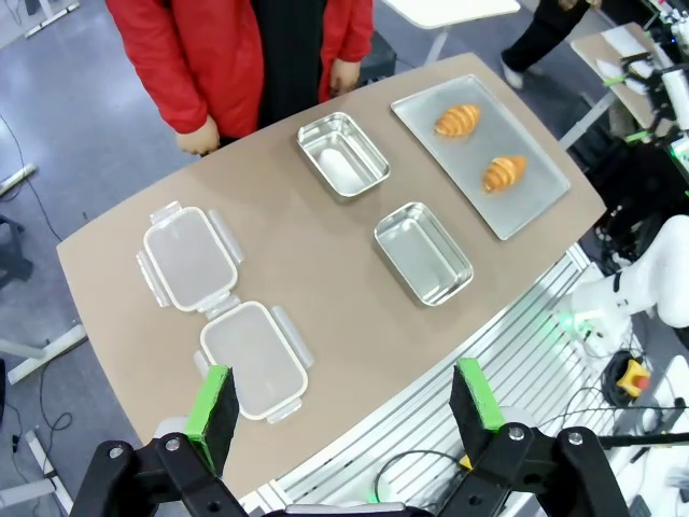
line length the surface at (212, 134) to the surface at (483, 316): 26.8 in
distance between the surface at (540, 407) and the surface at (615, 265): 60.2 in
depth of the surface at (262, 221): 28.7 in
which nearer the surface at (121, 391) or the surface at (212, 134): the surface at (121, 391)
